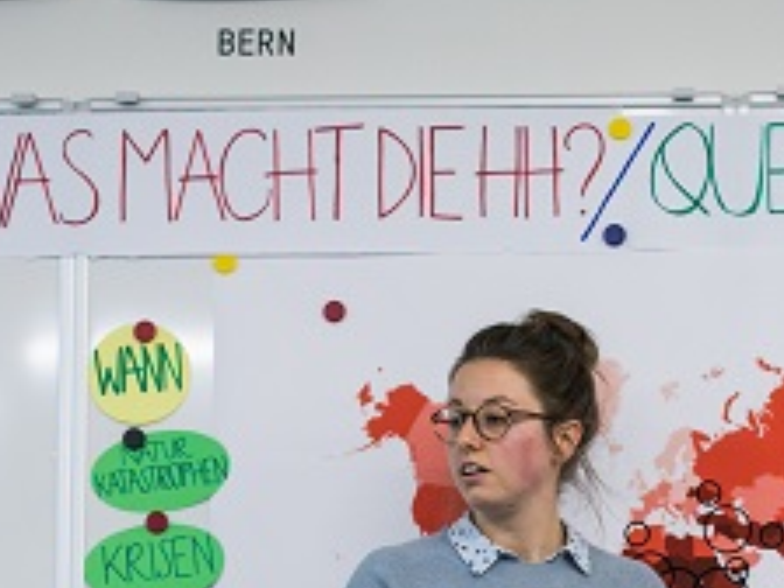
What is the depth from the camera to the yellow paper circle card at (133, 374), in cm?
326.6
